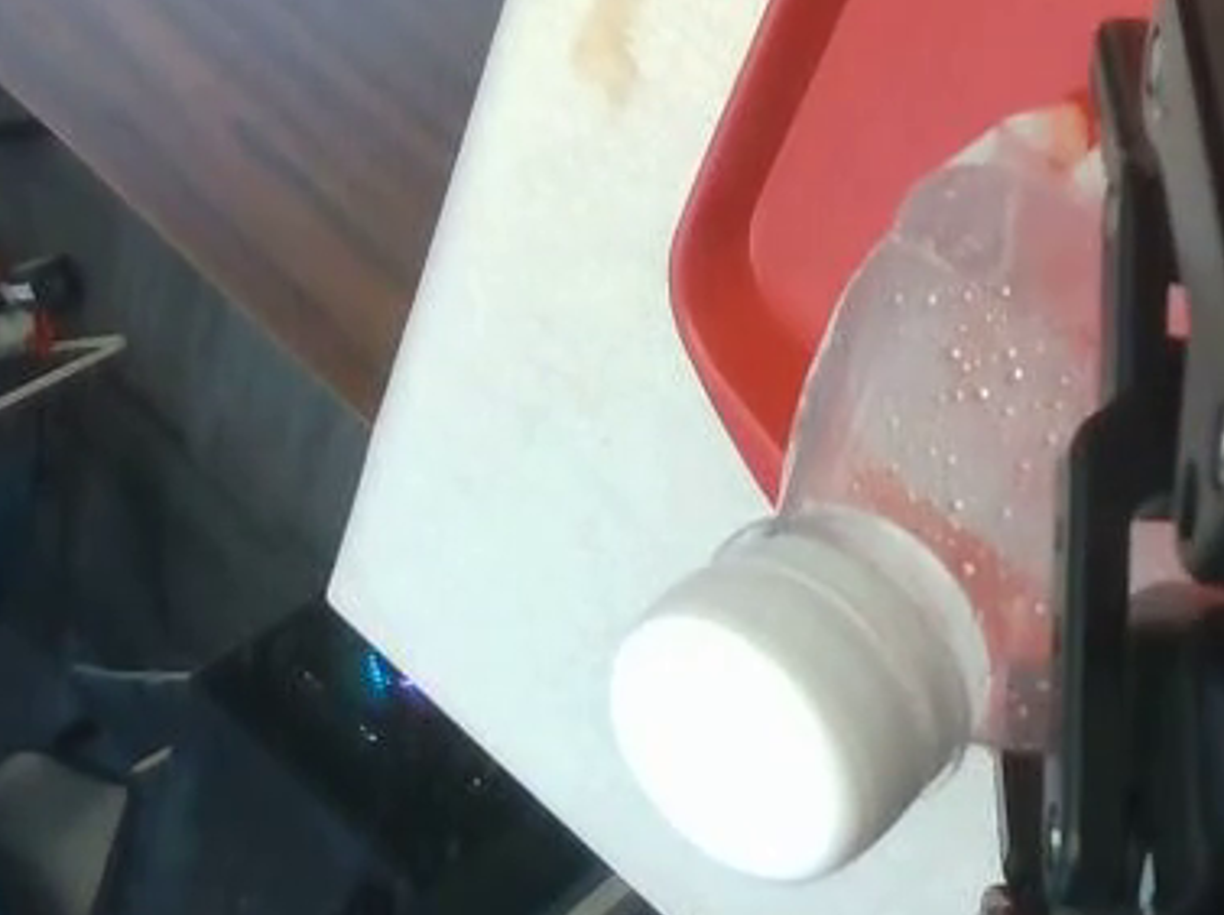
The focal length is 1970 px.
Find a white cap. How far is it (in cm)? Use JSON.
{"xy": [790, 692], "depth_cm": 18.4}
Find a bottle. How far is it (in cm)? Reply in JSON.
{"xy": [861, 637], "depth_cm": 18.9}
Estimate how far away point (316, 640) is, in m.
1.488
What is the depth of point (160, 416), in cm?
215.5
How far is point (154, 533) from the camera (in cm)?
229.1
